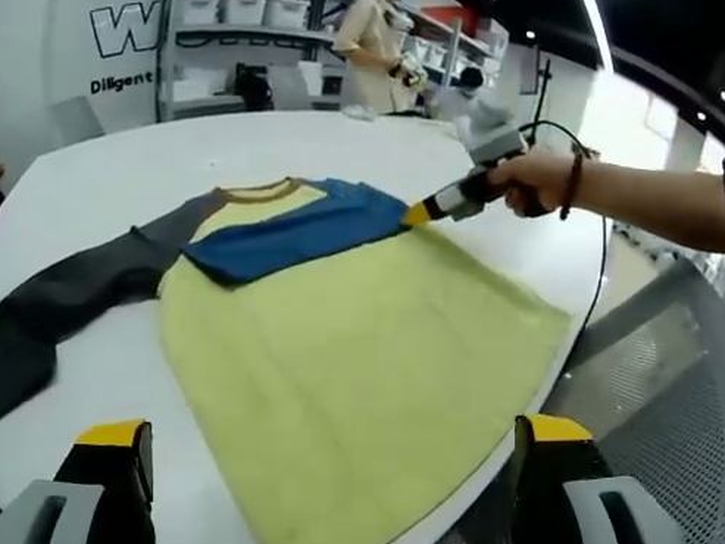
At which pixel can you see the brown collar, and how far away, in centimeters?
(261,193), 41.8 cm
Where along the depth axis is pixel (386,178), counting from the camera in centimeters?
Depth: 57.1 cm.
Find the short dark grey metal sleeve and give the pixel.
I can't see the short dark grey metal sleeve here.
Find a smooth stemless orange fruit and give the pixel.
I can't answer that: there isn't a smooth stemless orange fruit in the photo.
